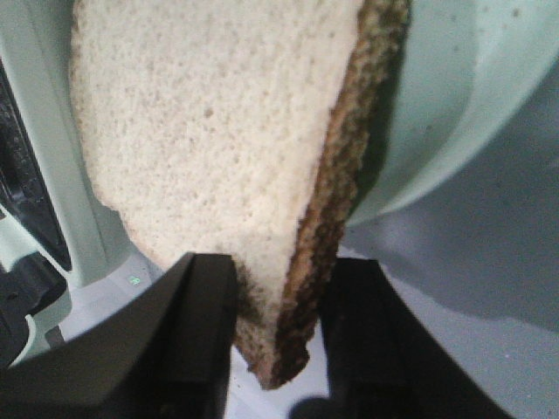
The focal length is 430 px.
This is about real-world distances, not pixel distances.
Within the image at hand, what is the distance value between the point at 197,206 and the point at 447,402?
9.4 centimetres

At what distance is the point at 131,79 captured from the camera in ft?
0.51

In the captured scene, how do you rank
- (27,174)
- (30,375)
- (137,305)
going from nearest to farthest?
(30,375), (137,305), (27,174)

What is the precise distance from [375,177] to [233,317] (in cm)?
5.4

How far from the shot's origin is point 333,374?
0.303 feet

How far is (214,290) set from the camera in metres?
0.10

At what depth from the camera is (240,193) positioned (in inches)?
4.84

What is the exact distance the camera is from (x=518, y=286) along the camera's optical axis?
108mm

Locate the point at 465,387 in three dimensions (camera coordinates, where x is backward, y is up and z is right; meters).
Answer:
(-0.072, -0.033, 0.031)

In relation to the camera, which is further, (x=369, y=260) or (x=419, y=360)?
(x=369, y=260)

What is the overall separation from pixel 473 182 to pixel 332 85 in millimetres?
44

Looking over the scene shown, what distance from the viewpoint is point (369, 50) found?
9.2cm

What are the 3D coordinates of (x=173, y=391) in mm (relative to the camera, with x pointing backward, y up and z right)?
(-78, -36, -19)

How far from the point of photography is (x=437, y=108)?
0.10 meters

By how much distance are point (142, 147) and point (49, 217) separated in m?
0.09

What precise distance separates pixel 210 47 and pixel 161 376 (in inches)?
3.49

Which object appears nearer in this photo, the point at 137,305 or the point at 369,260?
the point at 137,305

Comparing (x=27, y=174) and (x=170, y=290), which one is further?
(x=27, y=174)

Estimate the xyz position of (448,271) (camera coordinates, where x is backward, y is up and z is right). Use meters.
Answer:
(-0.121, -0.023, 0.047)

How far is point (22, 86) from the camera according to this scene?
174 millimetres

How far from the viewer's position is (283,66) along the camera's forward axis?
107 mm

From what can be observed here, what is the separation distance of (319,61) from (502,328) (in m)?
0.09

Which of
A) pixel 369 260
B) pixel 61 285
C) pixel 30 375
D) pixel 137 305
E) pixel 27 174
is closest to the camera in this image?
pixel 30 375
